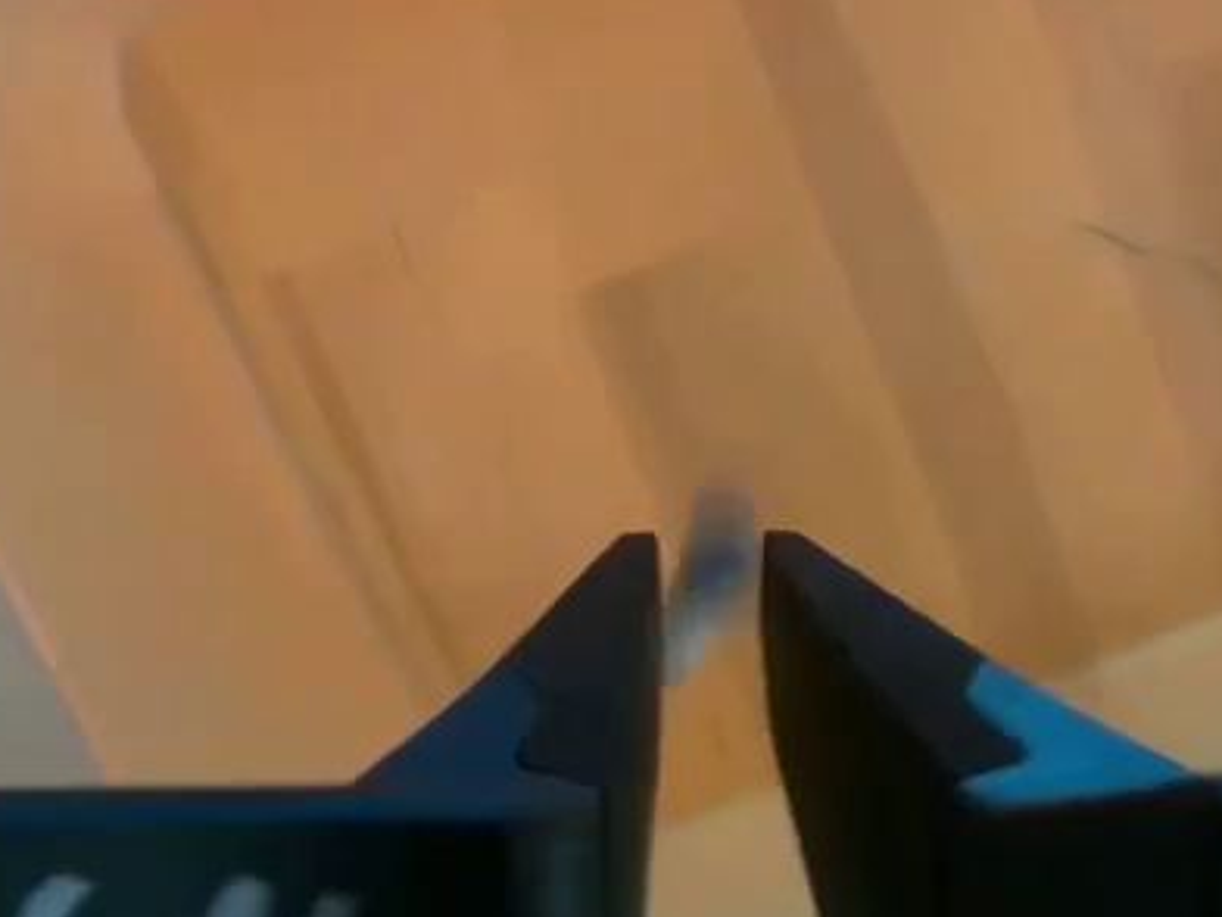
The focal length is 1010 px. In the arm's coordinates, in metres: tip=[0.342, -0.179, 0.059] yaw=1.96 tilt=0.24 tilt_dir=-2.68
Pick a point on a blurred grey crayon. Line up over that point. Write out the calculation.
Blurred grey crayon: at (706, 572)
Spot straight below the gripper: (695, 463)
Offset right in the image ≈ 0.001 m
Offset up in the image ≈ -0.020 m
Image right, in the arm's axes = (cos(yaw), sin(yaw)) = (cos(1.96), sin(1.96)) = (-0.379, 0.925)
Image up, in the arm's axes = (-sin(yaw), cos(yaw)) = (-0.925, -0.379)
Move = offset right · image right + offset up · image up = 0.001 · (-0.379, 0.925) + (-0.020) · (-0.925, -0.379) = (0.018, 0.009) m
Target = tip + move = (0.342, -0.179) + (0.018, 0.009) = (0.360, -0.170) m
Distance to move = √(0.018² + 0.009²) = 0.02012 m
Lined up before moving (within 0.02 m)? 0.02012 ≥ 0.02, so no
